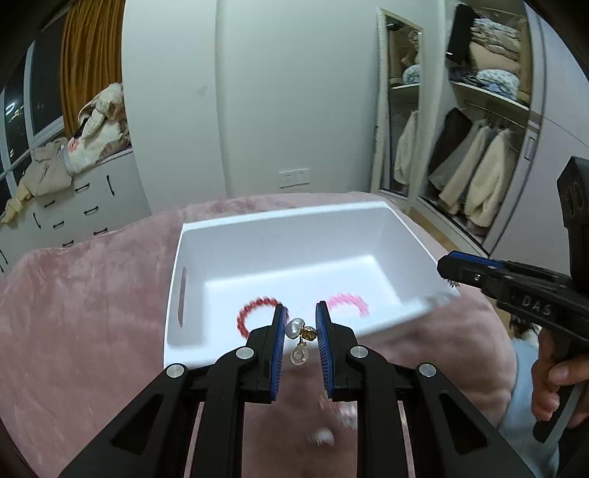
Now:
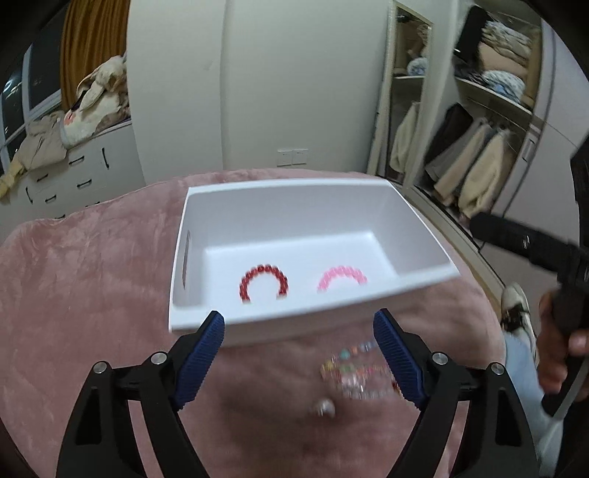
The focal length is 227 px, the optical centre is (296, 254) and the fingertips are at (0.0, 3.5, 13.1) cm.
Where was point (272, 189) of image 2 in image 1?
[267, 221]
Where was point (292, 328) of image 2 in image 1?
[290, 360]
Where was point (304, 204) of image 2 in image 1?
[300, 235]
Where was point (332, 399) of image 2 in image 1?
[331, 429]
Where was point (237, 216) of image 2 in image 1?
[232, 250]
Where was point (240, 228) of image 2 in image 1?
[236, 262]
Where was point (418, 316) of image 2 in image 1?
[420, 339]
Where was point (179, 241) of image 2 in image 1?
[174, 279]
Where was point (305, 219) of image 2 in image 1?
[302, 249]
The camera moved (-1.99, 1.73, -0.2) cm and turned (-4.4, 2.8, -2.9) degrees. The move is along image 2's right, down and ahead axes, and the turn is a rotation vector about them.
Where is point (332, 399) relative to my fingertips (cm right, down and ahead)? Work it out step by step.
Match in image 1: (331, 429)
Lens distortion: large, but it mostly cancels out here
Without the rotation = (331, 429) rotated by (4.4, -2.8, 2.9) degrees = (310, 403)
Shift in x = 310 - 332 = -22 px
Pixels from centre = 310 - 296 = 14 px
Depth = (focal length · move right - pixels from centre · move ahead) / shift = (227 · (-1.99) - 14 · (-0.2)) / (-22) = (-451.73 - (-2.8)) / (-22) = -448.93 / (-22) = 20.4 cm
Right of the camera ≈ 3.9 cm
Down from the camera ≈ 15.6 cm
From the fingertips = (right, down, depth) - fingertips = (3.9, 15.6, 20.4) - (0.0, 3.5, 13.1) = (3.9, 12.1, 7.3) cm
Would the fingertips close on that exact spot? no
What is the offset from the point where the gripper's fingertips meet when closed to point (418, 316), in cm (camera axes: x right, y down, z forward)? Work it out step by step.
Match in image 1: (420, 339)
Lens distortion: too large to triangulate
Depth ≈ 27.0 cm
Right of the camera ≈ 16.7 cm
Down from the camera ≈ 8.5 cm
From the fingertips = (right, down, depth) - fingertips = (16.7, 8.5, 27.0) - (0.0, 3.5, 13.1) = (16.7, 5.0, 13.9) cm
Would the fingertips close on that exact spot? no
